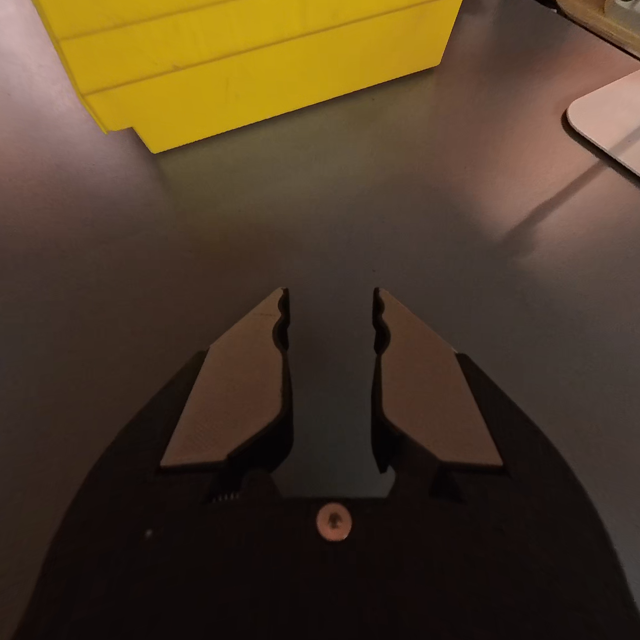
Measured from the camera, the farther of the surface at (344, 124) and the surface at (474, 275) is the surface at (344, 124).
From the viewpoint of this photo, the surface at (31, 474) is 0.154 m away.
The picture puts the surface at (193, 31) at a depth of 0.178 m.
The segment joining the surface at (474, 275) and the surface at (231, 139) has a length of 0.215 m.
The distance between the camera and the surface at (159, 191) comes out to 0.225 m.
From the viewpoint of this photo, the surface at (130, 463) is 0.064 m away.
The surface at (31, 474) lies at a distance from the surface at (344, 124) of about 0.303 m.
